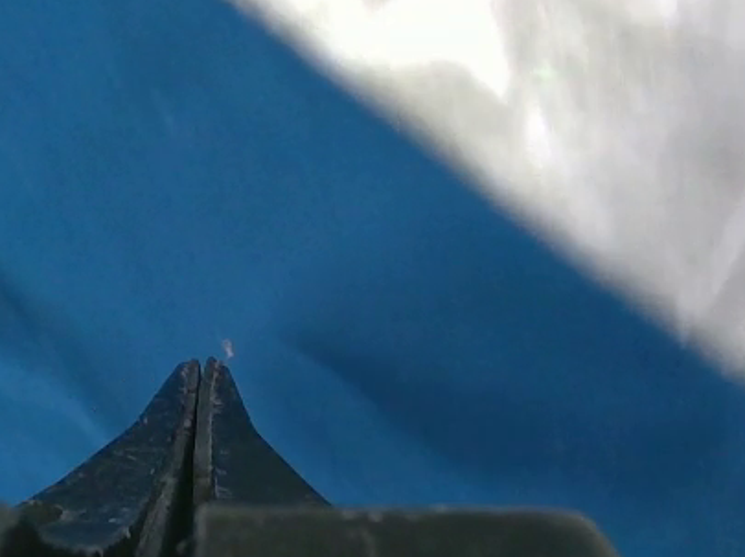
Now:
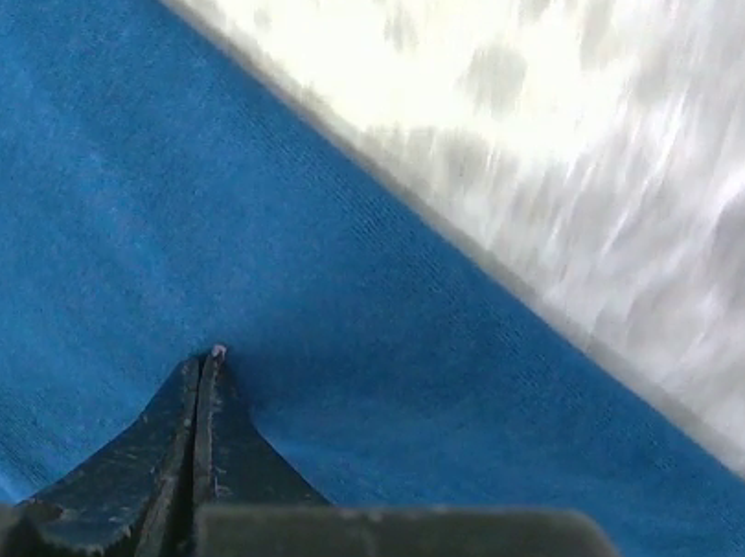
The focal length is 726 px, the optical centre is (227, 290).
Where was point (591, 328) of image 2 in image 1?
hidden
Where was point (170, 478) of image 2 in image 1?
on the gripper
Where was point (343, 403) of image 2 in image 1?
hidden
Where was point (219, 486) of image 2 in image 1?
on the gripper
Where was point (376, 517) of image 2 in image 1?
on the gripper
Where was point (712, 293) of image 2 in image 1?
hidden
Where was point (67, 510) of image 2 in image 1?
on the gripper
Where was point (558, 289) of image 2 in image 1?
hidden
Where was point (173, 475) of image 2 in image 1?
on the gripper
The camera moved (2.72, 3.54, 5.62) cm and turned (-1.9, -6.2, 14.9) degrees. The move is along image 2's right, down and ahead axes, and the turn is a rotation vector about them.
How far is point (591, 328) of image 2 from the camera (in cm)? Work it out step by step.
Same point in image 1: hidden, so can't triangulate
Depth by eye ~ 12.7 cm
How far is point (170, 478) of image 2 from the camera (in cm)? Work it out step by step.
Same point in image 1: it moves with the camera, so can't triangulate
Depth by eye ~ 8.7 cm
